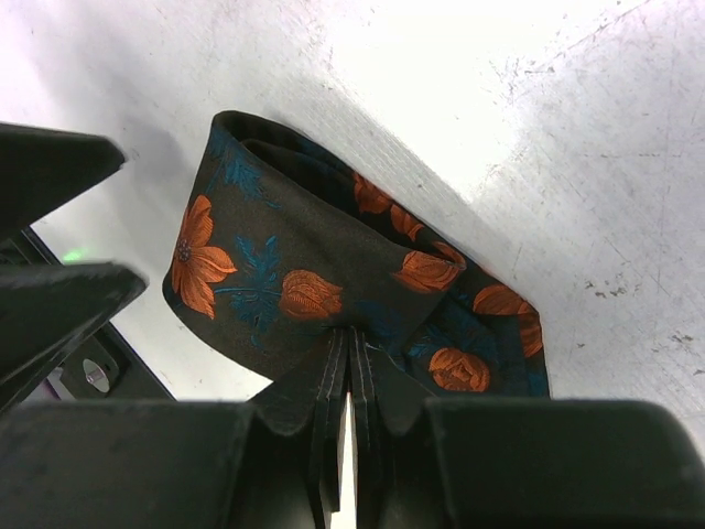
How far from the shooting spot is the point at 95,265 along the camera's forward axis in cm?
12.4

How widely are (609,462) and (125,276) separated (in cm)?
13.1

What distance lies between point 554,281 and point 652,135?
0.052m

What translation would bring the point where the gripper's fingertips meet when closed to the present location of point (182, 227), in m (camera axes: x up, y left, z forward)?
(0.031, 0.056, 0.003)

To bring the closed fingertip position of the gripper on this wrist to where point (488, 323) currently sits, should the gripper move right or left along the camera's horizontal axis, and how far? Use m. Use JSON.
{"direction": "right", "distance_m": 0.053}

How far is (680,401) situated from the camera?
5.51 inches

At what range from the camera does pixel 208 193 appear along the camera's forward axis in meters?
0.142

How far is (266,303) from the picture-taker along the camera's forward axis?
0.144 meters

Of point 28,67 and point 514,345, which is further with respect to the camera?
point 28,67

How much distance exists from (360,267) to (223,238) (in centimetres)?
4.7

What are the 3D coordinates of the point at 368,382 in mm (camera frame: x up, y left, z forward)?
(-26, -4, 93)

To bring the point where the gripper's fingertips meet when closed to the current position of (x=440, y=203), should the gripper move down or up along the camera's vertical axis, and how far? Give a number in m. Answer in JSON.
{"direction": "up", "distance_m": 0.040}

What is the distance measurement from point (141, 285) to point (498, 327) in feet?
0.397

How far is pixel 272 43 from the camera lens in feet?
0.532

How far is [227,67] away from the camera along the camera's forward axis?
176mm

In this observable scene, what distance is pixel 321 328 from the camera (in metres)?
0.142

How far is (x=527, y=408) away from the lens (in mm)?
32

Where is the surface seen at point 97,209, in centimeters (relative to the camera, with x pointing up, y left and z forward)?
(3.2, 15.4, 26.1)

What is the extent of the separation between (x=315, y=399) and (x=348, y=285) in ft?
0.186

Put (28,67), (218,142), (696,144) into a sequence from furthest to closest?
(28,67) → (218,142) → (696,144)

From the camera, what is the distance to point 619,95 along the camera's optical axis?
4.63 inches

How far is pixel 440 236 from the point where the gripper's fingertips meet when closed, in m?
0.047

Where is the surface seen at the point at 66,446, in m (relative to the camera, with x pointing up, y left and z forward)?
(-0.013, 0.020, 0.030)

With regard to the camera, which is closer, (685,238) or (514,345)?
(685,238)

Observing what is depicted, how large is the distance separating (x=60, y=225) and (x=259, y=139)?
0.209 meters

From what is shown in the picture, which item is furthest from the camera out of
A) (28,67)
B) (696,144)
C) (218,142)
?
(28,67)

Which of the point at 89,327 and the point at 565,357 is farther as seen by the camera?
the point at 565,357
